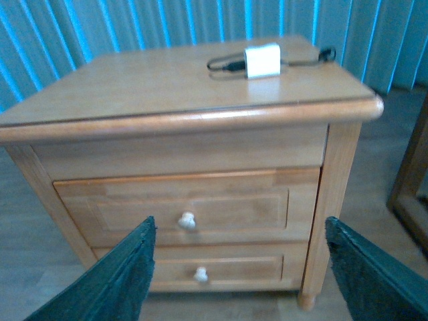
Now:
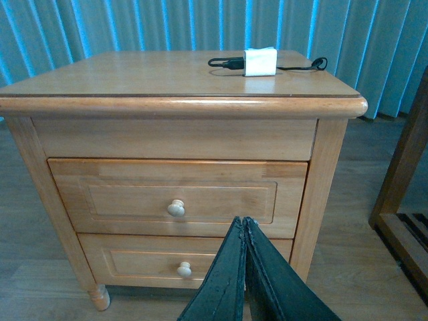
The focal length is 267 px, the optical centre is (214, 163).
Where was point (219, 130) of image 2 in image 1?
[224, 142]
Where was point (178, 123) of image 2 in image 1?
[181, 139]
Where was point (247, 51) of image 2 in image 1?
[247, 49]
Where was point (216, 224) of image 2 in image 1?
[228, 232]
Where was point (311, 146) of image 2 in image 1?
[323, 152]
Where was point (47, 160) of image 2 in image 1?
[53, 183]
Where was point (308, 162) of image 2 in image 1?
[320, 167]
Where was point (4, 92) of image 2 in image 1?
[1, 122]
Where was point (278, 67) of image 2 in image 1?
[283, 61]
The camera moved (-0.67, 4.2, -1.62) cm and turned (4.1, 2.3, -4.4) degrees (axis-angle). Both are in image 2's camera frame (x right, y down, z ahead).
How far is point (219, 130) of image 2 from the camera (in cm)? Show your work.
Same point in image 1: (224, 142)
Lens distortion: small
Corrected for the turn = (224, 142) rotated by (-4.1, -2.3, 4.4) degrees = (214, 162)
Disparity in y = 162 - 130 = 32 px
Pixels from centre = 162 - 163 = -1 px
Depth = (focal length * move down - pixels from centre * move ahead) / disparity = (267 * 4.2 - (-1) * (-1.62)) / 32 = (1121.4 - 1.62) / 32 = 1119.78 / 32 = 35.0 cm
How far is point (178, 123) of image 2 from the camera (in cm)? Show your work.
Same point in image 1: (181, 139)
Lens distortion: small
Corrected for the turn = (181, 139) rotated by (-4.1, -2.3, 4.4) degrees = (171, 155)
Disparity in y = 155 - 123 = 32 px
Pixels from centre = 155 - 163 = -8 px
Depth = (focal length * move down - pixels from centre * move ahead) / disparity = (267 * 4.2 - (-8) * (-1.62)) / 32 = (1121.4 - 12.96) / 32 = 1108.44 / 32 = 34.6 cm
